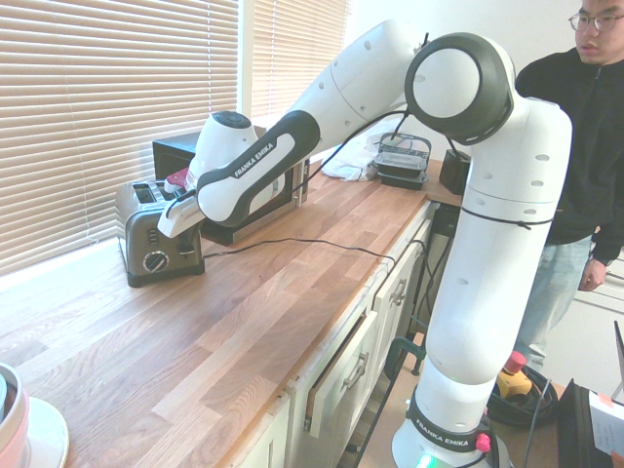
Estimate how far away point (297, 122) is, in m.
0.540
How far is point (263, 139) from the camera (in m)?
0.565
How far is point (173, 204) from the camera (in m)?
0.715
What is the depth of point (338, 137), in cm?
56.6
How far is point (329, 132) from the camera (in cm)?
55.3
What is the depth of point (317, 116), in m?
0.544
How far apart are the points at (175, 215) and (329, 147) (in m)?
0.331
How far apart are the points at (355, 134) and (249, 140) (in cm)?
20.7
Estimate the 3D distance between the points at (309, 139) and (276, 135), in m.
0.049
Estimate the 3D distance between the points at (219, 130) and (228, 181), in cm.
11.9
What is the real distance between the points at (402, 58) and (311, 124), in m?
0.142
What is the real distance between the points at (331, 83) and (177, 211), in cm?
37.8
